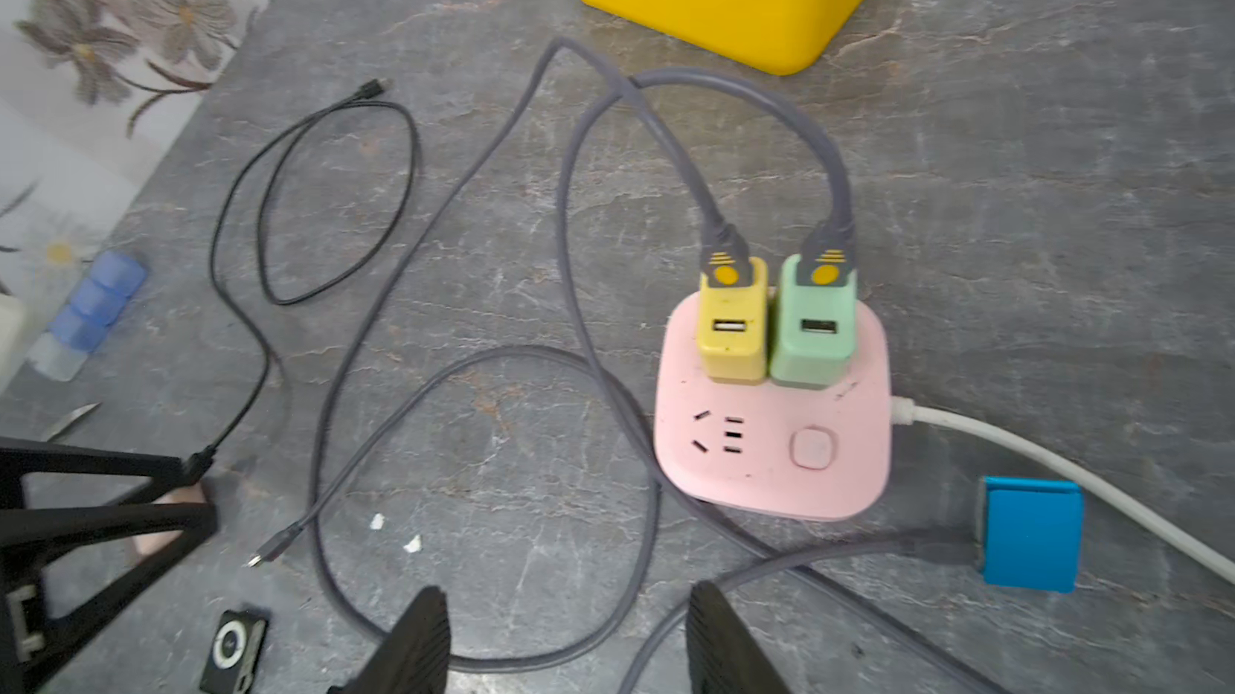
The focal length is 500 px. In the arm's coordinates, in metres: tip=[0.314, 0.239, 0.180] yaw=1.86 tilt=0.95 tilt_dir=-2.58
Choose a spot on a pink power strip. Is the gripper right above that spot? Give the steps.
Pink power strip: pixel (771, 454)
Going straight down, the gripper lands at: (681, 602)
Offset right in the picture ≈ 0.047 m
Offset up in the picture ≈ 0.055 m
Picture right, in the arm's axes = (cos(yaw), sin(yaw)) = (cos(1.86), sin(1.86)) = (-0.285, 0.958)
Picture up, in the arm's axes = (-sin(yaw), cos(yaw)) = (-0.958, -0.285)
Move = offset right × picture right + offset up × picture up = 0.047 × (-0.285, 0.958) + 0.055 × (-0.958, -0.285) = (-0.066, 0.029) m
Goal = tip + move = (0.314, 0.239) + (-0.066, 0.029) = (0.248, 0.268) m
Distance to move = √((-0.066)² + 0.029²) = 0.072 m
Lined up (within 0.02 m)? 0.072 ≥ 0.02, so no
